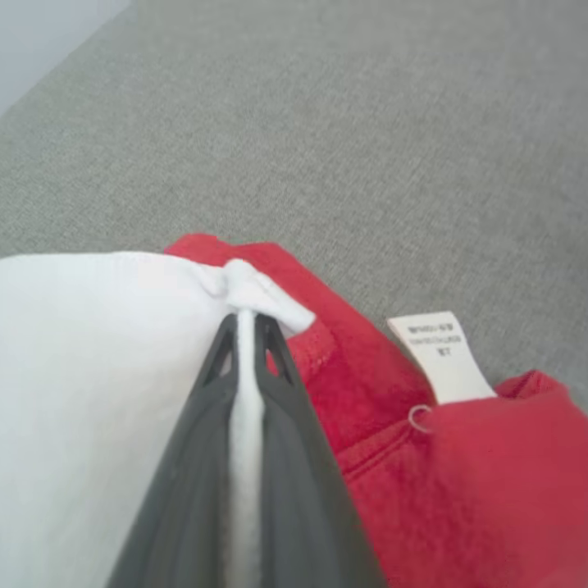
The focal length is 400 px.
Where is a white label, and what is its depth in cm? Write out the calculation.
Location: (430, 333)
Opposite edges: (419, 314), (462, 400)
Size in the image = √((462 - 419)² + (400 - 314)²) = 96 px
True size ≈ 2.9 cm
Distance = focal length × true size / size in the image = 400 × 2.9 / 96 = 12.1 cm
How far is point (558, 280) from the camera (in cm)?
15.9
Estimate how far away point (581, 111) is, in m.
0.19
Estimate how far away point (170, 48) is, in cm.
25.4
